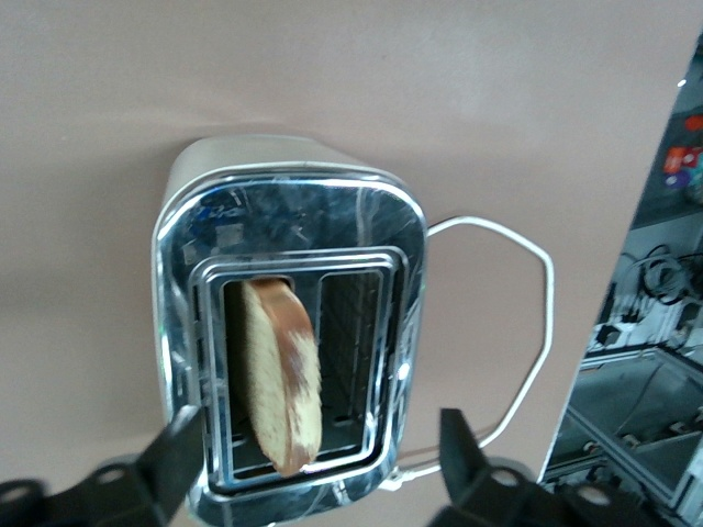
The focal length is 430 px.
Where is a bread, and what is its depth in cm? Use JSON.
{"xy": [279, 361], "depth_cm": 20.5}
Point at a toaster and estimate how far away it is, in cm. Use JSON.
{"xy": [289, 209], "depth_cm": 21.3}
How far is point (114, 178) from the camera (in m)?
0.34
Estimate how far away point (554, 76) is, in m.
0.44
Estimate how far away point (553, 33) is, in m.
0.42
